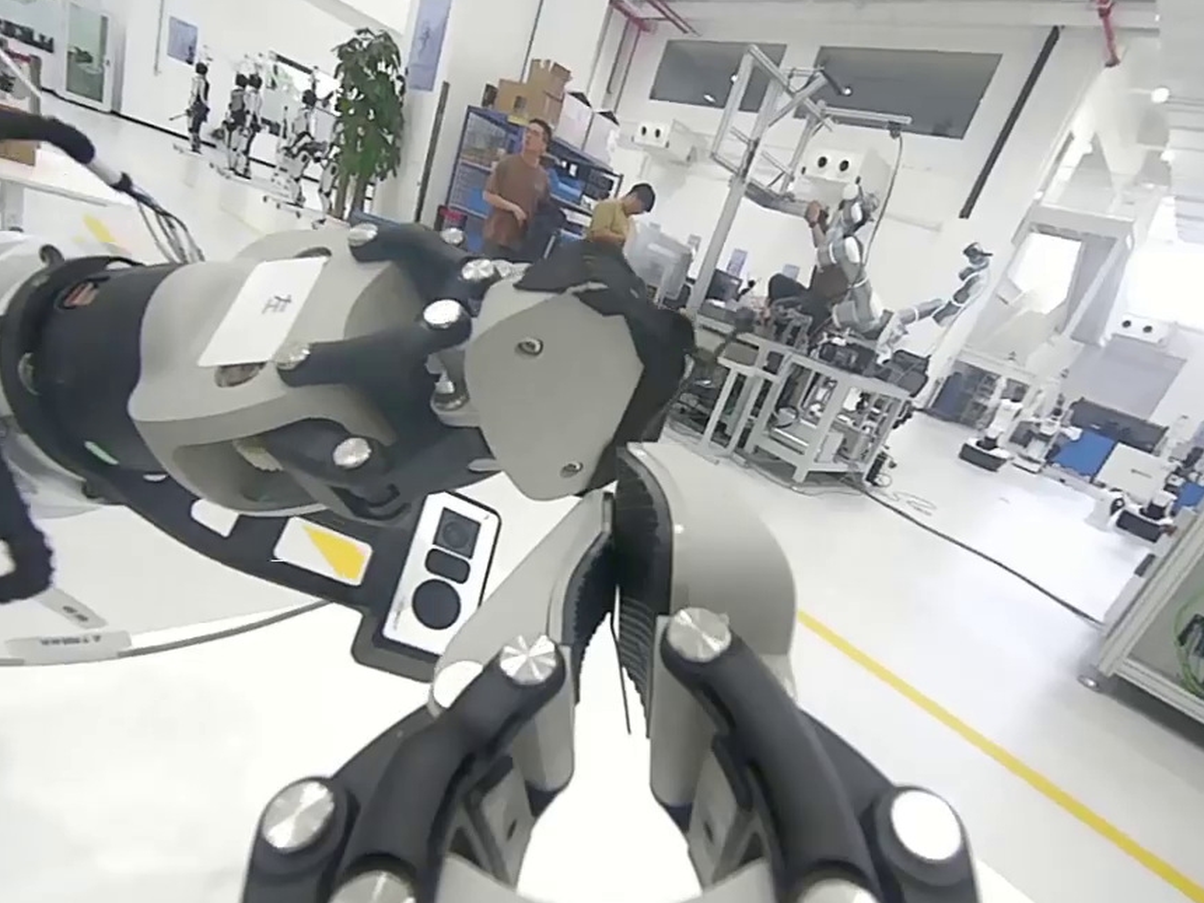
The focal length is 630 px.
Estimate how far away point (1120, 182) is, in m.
5.763
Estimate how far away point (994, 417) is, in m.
6.470
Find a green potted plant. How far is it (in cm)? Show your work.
Location: (367, 109)
Edge pixels: (334, 121), (403, 126)
Apparent size = √((403 − 334)² + (126 − 121)²) = 69 px
Real size ≈ 54.6 cm
Distance = focal length × real size ÷ apparent size = 630 × 54.6 ÷ 69 = 498.5 cm
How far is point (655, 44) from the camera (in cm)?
689.8
